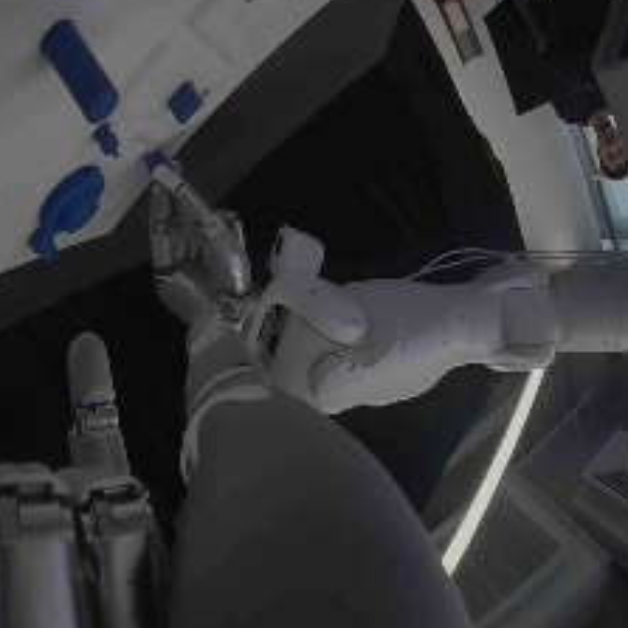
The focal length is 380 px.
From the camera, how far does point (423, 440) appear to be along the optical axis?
4.519ft

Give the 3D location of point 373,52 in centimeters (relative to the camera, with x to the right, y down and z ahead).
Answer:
(12.5, -37.3, 65.6)

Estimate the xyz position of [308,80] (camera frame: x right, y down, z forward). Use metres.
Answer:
(0.007, -0.279, 0.553)

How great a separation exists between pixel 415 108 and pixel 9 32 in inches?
68.24

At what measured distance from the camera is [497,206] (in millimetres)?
1807

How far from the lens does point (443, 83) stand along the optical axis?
173.5 centimetres

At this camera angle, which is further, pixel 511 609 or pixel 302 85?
pixel 511 609

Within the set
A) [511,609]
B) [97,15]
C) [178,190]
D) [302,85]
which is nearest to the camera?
[97,15]

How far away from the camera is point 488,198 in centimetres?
178.0

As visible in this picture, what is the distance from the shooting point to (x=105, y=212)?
1.185ft

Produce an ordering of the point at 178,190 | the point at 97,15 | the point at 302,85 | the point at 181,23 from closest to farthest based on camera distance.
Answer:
the point at 97,15 < the point at 181,23 < the point at 178,190 < the point at 302,85

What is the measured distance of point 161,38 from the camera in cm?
20.9

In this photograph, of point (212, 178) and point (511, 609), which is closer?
point (212, 178)

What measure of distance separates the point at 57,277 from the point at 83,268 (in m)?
0.056

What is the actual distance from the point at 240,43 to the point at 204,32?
0.208 ft

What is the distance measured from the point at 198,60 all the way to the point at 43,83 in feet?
0.466

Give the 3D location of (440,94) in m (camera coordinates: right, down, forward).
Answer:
(0.614, -0.811, 1.712)

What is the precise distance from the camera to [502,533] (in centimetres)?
222.0

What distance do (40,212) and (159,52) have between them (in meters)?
0.135

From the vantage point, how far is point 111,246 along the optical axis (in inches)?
18.71

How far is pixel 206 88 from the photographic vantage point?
306 millimetres

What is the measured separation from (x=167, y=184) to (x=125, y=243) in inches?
8.74
